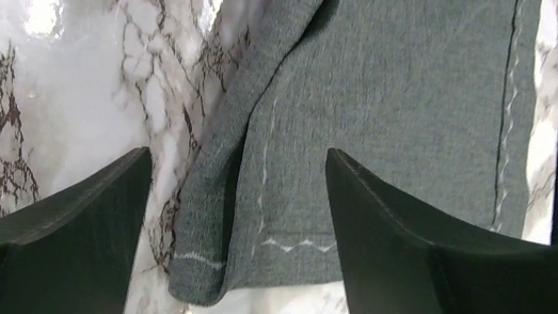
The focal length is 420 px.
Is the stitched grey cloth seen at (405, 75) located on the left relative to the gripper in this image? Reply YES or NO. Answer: NO
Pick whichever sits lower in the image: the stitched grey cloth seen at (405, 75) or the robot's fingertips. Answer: the robot's fingertips
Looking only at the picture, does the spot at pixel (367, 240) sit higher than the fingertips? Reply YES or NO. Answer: NO
